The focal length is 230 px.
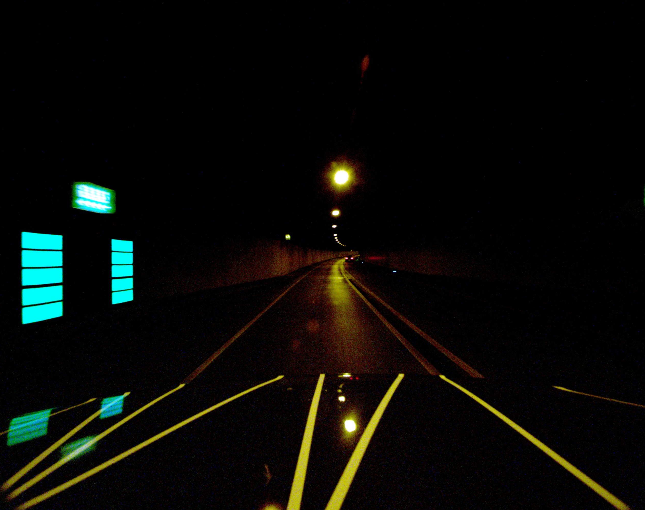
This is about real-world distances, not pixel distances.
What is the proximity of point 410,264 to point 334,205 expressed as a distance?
301 inches

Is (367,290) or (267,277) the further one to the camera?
(267,277)

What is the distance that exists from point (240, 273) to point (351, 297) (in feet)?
20.7

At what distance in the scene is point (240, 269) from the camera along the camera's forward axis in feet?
40.1

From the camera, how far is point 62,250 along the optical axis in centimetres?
515

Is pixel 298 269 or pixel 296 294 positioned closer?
pixel 296 294

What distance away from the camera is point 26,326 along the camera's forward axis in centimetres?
445

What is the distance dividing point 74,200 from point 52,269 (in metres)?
1.62

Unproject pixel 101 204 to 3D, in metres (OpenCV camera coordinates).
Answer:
(-5.03, -1.15, 5.39)

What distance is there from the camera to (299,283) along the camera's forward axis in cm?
1431

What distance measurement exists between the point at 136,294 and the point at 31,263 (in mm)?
2767

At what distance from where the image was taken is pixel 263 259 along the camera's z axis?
47.3ft

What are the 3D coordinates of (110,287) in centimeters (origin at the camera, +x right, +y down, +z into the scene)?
(-560, 85, 621)

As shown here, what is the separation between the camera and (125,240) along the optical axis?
6737 millimetres

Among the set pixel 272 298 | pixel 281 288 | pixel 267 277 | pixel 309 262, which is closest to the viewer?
pixel 272 298

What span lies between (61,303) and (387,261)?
79.5 feet

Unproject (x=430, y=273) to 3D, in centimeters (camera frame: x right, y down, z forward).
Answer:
(708, 120, 1509)

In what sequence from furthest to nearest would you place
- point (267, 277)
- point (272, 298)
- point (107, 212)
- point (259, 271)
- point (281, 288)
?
point (267, 277) → point (259, 271) → point (281, 288) → point (272, 298) → point (107, 212)

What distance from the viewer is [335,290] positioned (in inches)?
423

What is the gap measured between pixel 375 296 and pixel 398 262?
515 inches

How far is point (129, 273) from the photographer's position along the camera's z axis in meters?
6.88

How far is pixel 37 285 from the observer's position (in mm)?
4636
